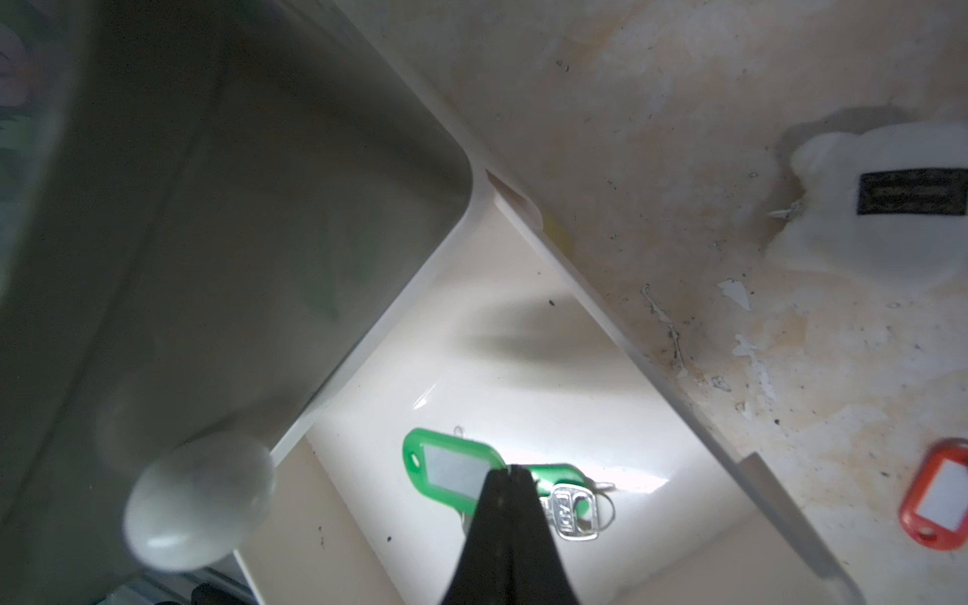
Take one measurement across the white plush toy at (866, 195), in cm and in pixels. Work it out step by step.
Physical size ≈ 6.2 cm
Edge pixels: (866, 132), (866, 281)
Size in the image = 281 − 132 = 149 px
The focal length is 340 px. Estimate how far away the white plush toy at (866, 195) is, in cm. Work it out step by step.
Depth = focal length × physical size / size in the image = 340 × 6.2 / 149 = 14.1 cm
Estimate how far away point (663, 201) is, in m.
0.208
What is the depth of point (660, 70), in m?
0.208
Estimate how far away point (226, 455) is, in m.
0.081
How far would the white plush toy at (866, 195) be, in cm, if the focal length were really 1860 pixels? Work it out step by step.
Depth = focal length × physical size / size in the image = 1860 × 6.2 / 149 = 77.4 cm
